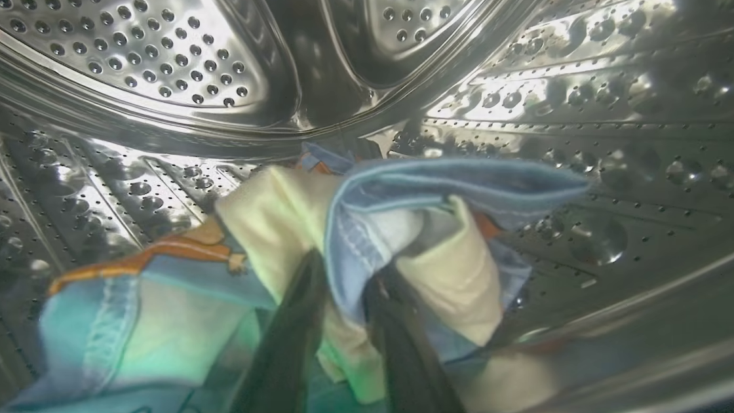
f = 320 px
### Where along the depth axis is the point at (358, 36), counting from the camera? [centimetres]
28.0 centimetres

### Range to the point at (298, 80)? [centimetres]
29.7 centimetres

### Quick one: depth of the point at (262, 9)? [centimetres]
25.1 centimetres

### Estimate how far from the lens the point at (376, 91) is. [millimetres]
313 millimetres

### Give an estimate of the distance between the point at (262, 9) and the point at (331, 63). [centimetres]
6.9 centimetres

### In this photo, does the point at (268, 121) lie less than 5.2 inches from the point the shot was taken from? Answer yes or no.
no

